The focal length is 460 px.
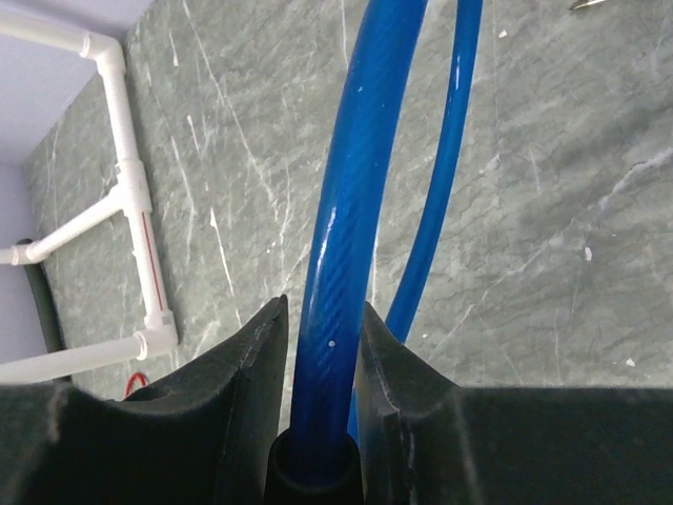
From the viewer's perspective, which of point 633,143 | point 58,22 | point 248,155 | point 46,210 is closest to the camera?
point 633,143

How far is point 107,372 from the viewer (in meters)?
0.686

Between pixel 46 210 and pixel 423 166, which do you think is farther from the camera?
pixel 46 210

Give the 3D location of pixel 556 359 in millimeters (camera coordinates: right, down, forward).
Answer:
(143, 69, 294)

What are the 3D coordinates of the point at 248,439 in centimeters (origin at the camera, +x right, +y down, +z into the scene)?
(-1.6, 3.4, 8.3)

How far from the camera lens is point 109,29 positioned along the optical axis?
0.580m

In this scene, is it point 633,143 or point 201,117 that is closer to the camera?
point 633,143

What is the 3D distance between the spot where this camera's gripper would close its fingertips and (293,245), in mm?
284

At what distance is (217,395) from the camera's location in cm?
6.9

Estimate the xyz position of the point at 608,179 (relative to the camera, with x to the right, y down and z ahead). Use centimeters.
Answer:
(16.2, -4.4, 26.9)

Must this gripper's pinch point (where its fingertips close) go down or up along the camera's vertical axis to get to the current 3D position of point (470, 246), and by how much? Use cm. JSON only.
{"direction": "up", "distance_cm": 2.2}

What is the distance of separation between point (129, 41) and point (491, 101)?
1.620 feet

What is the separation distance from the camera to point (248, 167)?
462 mm

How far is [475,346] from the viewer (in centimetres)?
32.7

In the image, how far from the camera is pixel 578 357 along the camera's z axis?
0.937ft

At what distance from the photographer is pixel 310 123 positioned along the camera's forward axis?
408 mm

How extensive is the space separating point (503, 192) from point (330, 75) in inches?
7.17

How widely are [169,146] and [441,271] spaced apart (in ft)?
1.222

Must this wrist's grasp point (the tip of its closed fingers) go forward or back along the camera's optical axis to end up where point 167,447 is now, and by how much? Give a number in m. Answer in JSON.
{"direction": "back", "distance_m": 0.100}

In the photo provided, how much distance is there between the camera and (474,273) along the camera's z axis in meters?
0.324

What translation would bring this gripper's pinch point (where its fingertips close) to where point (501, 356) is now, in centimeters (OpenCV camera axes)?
(12.0, 5.4, 16.7)

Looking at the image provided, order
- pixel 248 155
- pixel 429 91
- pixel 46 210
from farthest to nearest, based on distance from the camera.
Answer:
pixel 46 210
pixel 248 155
pixel 429 91

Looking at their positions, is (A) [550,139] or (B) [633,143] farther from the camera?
(A) [550,139]

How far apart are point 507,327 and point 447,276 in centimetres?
5.5

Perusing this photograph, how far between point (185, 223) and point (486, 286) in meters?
0.359

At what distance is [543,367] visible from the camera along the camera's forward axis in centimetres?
29.9

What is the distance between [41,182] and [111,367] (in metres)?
0.369
